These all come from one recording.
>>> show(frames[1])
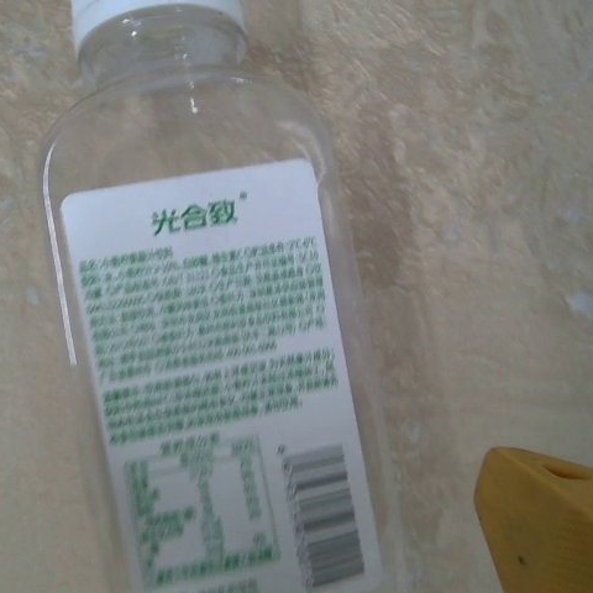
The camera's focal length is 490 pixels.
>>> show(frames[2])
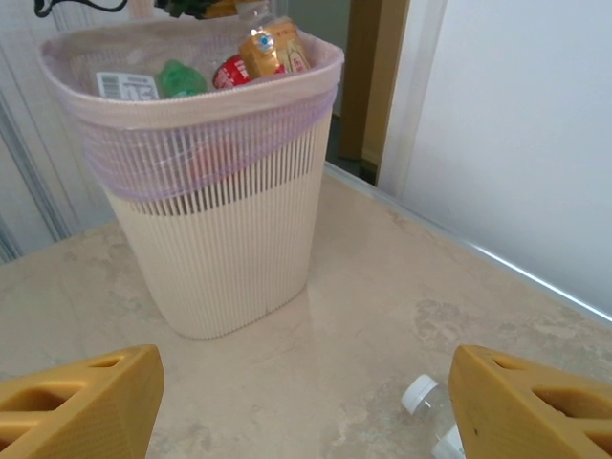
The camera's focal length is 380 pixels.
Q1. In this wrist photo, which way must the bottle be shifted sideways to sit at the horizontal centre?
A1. Left.

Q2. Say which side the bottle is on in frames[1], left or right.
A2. Left.

